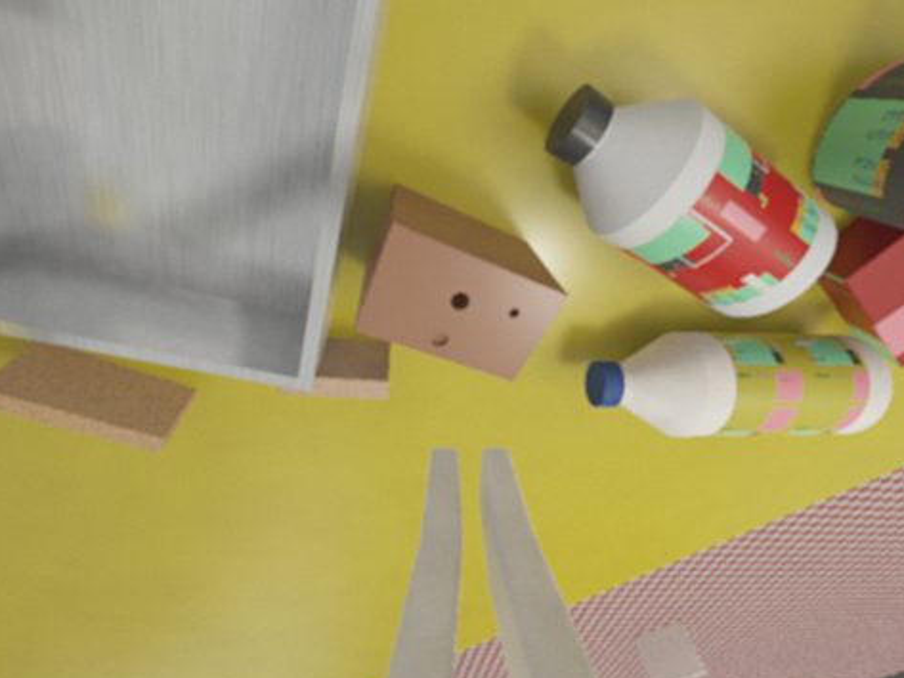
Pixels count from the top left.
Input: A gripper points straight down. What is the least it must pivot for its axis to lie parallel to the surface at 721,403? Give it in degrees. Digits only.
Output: 74
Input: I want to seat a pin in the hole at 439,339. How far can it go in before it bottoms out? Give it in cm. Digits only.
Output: 0.3
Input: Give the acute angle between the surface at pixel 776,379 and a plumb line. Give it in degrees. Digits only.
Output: 48
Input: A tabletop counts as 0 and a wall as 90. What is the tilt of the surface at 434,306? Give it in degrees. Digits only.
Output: 0
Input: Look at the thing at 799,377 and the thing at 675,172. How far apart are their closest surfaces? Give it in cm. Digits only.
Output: 2.0
